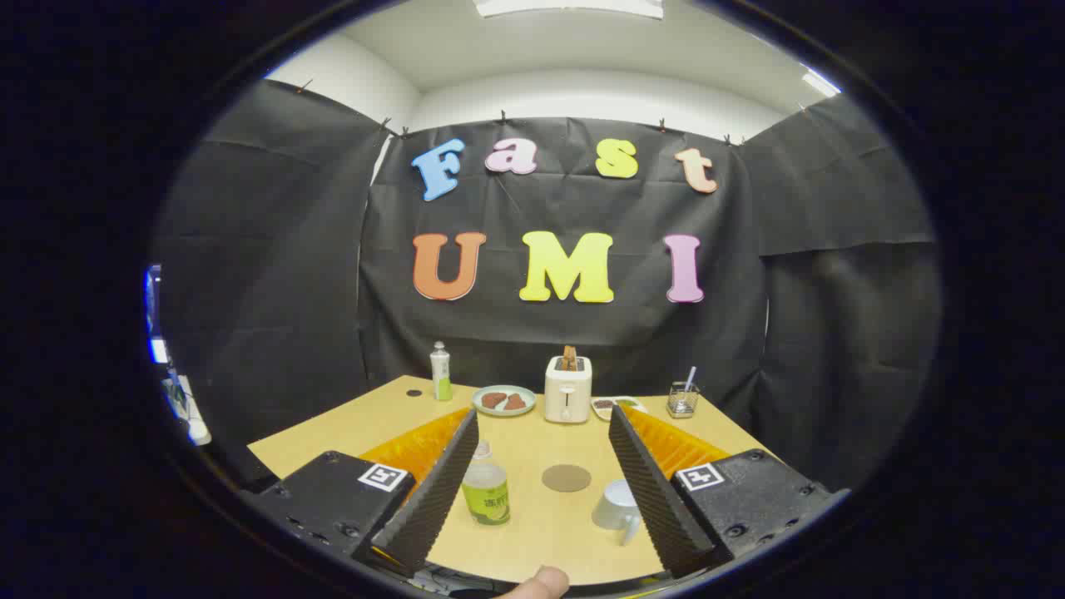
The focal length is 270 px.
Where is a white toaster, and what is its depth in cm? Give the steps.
Pixel: (567, 389)
Edge pixels: (544, 389), (591, 389)
Size in the image = 591 − 544 = 47 px
Physical size ≈ 12.6 cm
Depth = focal length × physical size ÷ size in the image = 270 × 12.6 ÷ 47 = 72.4 cm
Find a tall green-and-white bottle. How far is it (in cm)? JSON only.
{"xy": [440, 371], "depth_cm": 77.6}
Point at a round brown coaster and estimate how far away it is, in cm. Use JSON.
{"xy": [566, 477], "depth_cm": 41.1}
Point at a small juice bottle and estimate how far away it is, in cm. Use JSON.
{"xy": [486, 492], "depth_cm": 24.3}
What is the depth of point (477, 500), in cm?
24.2
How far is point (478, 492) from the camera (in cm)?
24.2
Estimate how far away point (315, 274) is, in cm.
75.1
